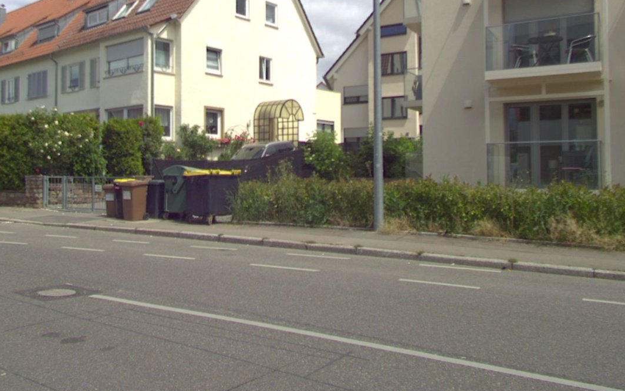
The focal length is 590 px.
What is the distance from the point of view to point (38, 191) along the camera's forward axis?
1858 centimetres

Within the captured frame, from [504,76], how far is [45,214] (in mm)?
13739

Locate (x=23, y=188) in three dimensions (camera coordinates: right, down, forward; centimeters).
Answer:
(-1006, -19, 1919)

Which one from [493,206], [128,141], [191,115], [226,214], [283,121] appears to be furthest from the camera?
[283,121]

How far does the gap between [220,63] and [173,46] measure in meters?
2.76

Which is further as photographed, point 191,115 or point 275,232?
point 191,115

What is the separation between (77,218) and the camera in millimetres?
16482

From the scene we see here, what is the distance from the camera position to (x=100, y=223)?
589 inches

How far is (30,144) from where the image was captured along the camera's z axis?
18804 mm

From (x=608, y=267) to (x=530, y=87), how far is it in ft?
24.1

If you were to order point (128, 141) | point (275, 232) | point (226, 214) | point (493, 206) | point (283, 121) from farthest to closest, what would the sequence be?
point (283, 121) > point (128, 141) > point (226, 214) > point (275, 232) > point (493, 206)

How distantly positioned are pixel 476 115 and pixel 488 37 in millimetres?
2031

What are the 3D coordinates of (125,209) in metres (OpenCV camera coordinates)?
(-5.01, 0.38, 15.22)

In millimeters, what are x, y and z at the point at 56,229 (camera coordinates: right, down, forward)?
(-6847, 916, 14938)

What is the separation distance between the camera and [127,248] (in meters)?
11.0

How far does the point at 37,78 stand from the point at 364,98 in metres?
20.8

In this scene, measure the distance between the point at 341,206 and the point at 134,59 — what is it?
1564 centimetres

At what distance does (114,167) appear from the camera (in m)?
21.9

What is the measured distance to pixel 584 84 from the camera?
50.3ft

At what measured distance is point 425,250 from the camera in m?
10.6

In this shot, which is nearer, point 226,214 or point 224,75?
point 226,214

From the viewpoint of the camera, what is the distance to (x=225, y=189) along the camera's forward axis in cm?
1452

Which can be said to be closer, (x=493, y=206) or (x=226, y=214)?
(x=493, y=206)
